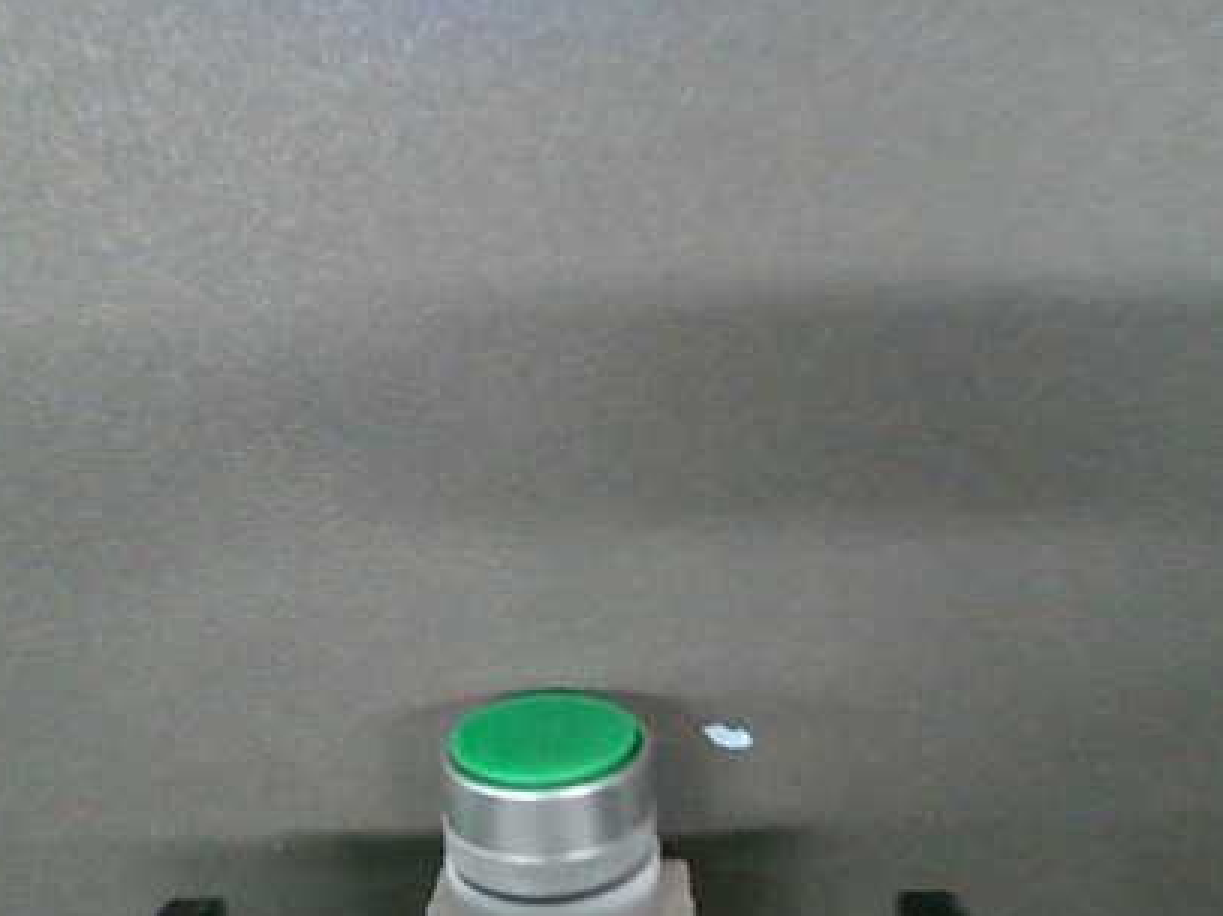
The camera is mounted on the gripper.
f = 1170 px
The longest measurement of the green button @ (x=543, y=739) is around 0.025 m.
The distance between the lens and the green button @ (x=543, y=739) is 0.153 m.
